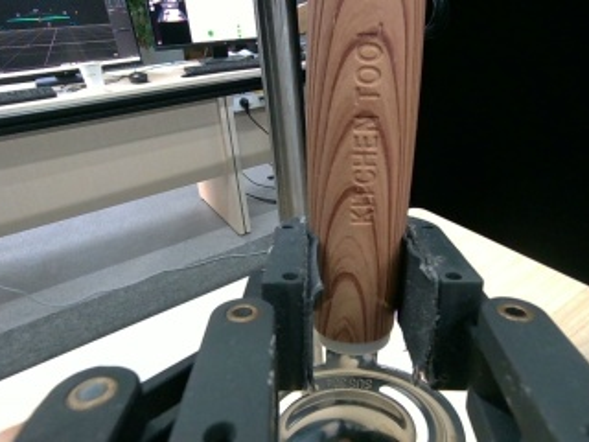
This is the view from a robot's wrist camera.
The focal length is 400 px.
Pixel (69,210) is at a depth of 1.275 m.
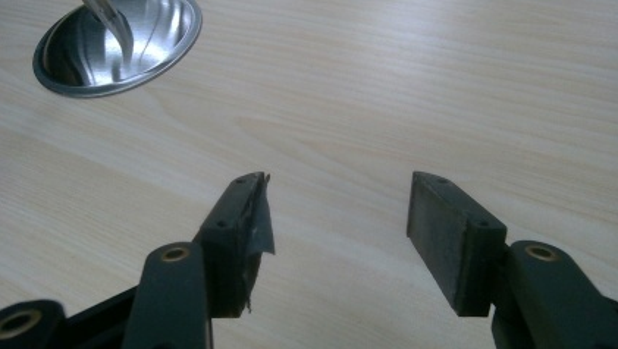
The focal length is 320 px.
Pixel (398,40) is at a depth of 0.247 m.
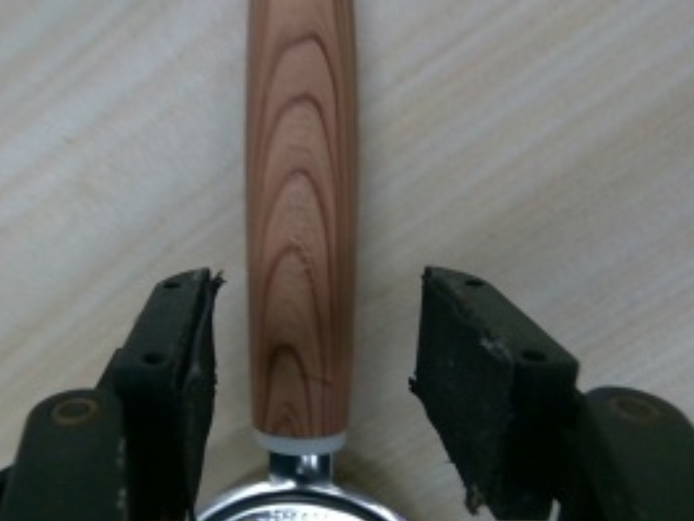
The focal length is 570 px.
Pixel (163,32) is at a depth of 0.126 m.
